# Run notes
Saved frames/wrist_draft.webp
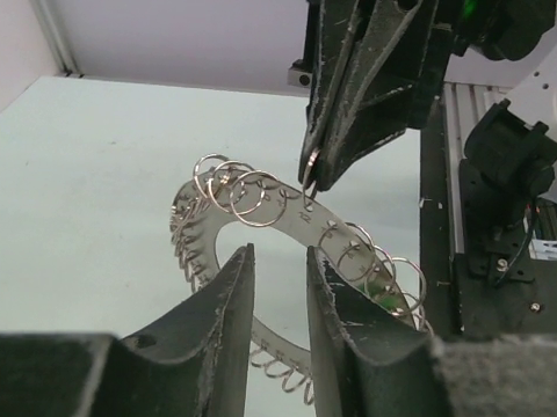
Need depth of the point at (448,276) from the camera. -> 52.0 cm
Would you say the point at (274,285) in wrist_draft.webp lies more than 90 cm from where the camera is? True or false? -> False
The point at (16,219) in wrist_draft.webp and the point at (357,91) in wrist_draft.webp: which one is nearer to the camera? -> The point at (357,91) in wrist_draft.webp
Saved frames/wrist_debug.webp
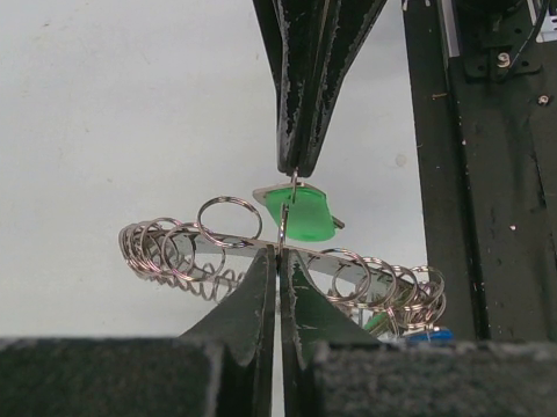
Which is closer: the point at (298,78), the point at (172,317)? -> The point at (298,78)
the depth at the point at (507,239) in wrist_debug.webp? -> 37.9 cm
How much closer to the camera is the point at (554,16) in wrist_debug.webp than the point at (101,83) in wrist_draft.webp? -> 38.1 cm
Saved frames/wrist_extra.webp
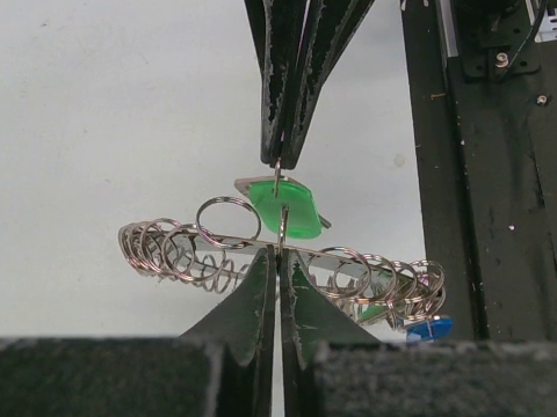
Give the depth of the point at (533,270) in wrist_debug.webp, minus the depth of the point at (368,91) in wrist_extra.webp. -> -10.0 cm
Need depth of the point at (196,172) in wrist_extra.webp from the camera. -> 47.5 cm
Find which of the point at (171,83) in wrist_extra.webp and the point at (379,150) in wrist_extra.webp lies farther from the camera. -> The point at (171,83) in wrist_extra.webp
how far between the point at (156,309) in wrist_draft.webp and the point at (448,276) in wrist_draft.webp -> 33.2 cm
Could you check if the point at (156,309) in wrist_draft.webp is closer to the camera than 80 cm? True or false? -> True
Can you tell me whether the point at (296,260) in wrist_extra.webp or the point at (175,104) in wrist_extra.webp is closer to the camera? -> The point at (296,260) in wrist_extra.webp
